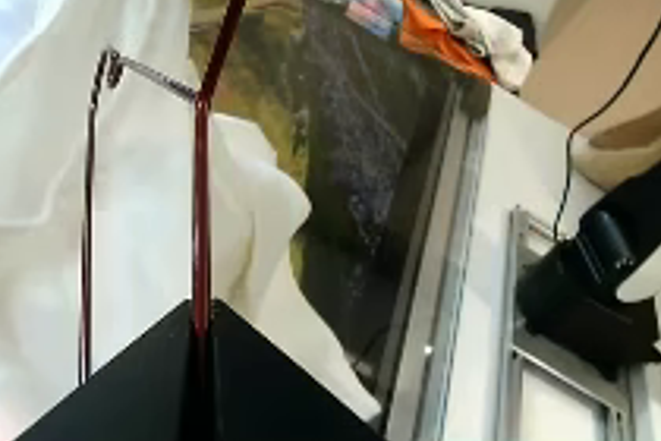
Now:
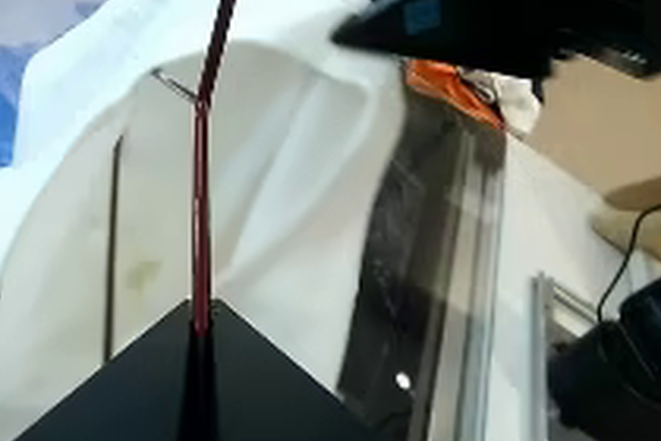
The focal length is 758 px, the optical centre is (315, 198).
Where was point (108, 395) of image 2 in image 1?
on the gripper
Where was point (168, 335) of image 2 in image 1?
on the gripper
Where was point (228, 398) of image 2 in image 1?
on the gripper
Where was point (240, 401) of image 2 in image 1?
on the gripper
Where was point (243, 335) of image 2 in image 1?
on the gripper
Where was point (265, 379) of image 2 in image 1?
on the gripper
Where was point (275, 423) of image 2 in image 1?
on the gripper
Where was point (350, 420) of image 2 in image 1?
on the gripper
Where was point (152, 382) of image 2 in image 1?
on the gripper
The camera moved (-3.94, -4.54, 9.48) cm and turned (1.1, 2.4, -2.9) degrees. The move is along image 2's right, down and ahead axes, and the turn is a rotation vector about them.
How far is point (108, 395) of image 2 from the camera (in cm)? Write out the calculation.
Same point in image 1: it moves with the camera, so can't triangulate
Estimated depth ≈ 11.3 cm
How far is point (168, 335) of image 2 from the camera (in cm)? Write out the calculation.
Same point in image 1: it moves with the camera, so can't triangulate
Estimated depth ≈ 13.9 cm
